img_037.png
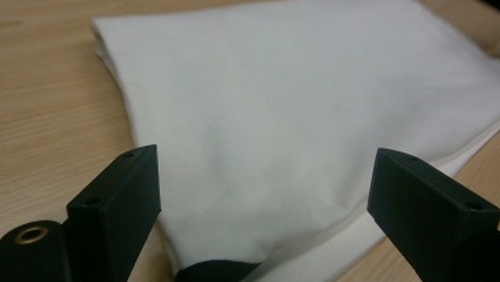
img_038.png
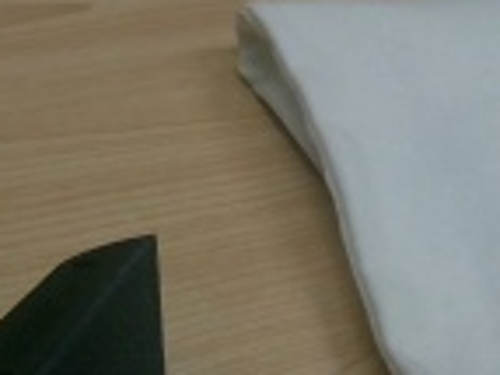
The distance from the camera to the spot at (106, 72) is 22.1 centimeters.
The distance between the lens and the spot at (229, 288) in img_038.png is 16.6 centimeters.
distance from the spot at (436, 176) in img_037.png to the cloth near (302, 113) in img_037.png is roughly 10.9 centimeters
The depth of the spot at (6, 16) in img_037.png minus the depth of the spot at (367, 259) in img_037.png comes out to 4.2 centimeters.
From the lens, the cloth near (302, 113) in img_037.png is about 18.3 centimeters away.
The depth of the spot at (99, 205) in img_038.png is 18.1 centimeters.
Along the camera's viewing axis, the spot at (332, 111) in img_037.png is 19.2 centimeters out.
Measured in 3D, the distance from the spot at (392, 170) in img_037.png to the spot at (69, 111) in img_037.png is 14.8 centimeters.
